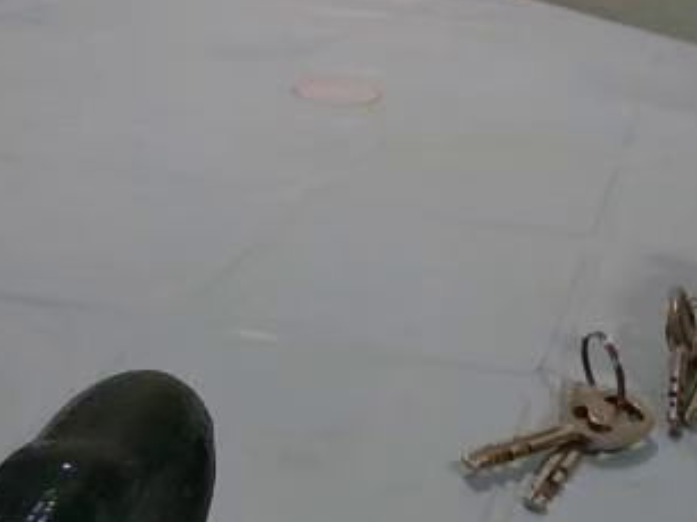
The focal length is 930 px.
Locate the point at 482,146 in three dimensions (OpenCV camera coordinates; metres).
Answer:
(0.069, -0.058, 0.476)

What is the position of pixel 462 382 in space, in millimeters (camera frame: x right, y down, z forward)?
(33, 35, 262)

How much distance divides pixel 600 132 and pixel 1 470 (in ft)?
1.554

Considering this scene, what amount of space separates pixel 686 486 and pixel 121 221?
23.1cm

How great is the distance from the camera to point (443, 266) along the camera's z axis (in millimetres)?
335

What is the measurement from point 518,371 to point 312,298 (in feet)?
0.251

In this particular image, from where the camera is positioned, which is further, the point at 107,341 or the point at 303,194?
the point at 303,194

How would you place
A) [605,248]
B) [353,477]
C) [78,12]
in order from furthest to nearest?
[78,12]
[605,248]
[353,477]

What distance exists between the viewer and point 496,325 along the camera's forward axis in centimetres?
29.3

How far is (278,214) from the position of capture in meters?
0.376

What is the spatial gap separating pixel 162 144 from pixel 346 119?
0.343ft

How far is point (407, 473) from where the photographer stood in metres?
0.223

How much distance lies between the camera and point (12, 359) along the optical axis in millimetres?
266

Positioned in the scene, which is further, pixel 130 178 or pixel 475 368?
pixel 130 178

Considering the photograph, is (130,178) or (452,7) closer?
(130,178)

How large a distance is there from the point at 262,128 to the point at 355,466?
0.942 ft

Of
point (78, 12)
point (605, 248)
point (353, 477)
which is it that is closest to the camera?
point (353, 477)

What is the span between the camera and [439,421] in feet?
0.799

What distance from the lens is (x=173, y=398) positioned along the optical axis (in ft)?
0.325

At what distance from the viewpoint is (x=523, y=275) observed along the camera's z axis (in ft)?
1.080

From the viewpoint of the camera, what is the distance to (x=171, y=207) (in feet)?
1.240

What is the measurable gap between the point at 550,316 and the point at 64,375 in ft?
0.496

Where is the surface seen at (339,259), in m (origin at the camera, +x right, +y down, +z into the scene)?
(-0.003, 0.000, 0.339)
